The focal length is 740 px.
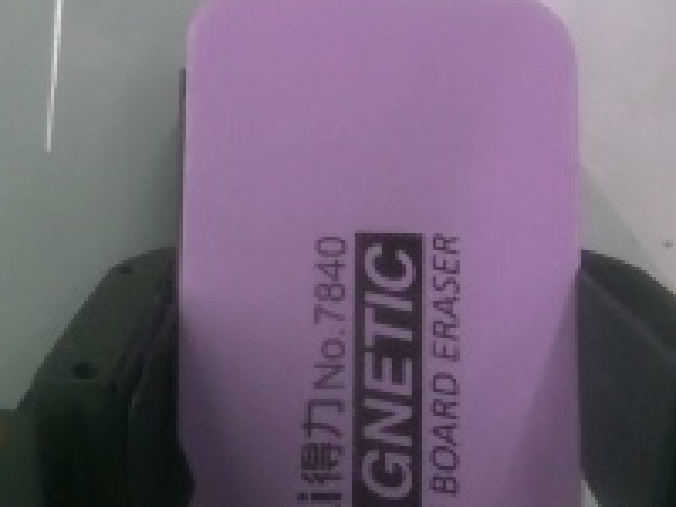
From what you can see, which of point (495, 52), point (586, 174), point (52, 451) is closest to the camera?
point (52, 451)

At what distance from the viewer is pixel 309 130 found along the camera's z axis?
0.272 ft

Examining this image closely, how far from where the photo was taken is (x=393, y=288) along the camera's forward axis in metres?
0.081

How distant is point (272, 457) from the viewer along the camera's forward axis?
77 millimetres

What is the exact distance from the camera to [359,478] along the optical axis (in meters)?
0.078

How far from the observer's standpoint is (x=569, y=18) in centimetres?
34.0

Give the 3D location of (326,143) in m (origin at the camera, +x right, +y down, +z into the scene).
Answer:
(-0.001, -0.012, 0.083)

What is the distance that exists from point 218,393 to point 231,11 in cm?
4.4

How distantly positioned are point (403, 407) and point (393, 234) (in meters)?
0.019

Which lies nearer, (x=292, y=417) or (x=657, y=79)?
(x=292, y=417)

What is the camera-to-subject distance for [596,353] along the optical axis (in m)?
0.080

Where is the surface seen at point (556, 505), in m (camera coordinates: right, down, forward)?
(0.024, 0.028, 0.081)

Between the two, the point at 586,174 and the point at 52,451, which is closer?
the point at 52,451

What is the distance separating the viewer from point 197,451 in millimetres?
77

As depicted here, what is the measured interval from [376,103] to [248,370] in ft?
0.109

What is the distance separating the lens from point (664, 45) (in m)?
0.316

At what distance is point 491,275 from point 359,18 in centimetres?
3.3

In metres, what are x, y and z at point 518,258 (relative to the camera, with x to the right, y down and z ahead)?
(0.020, 0.001, 0.083)

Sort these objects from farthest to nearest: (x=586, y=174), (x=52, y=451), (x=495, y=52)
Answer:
(x=586, y=174) → (x=495, y=52) → (x=52, y=451)

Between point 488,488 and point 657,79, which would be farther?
point 657,79

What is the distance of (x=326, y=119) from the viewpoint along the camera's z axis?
8.3cm

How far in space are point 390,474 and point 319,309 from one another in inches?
0.75

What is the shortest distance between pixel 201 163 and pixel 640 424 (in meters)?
0.053
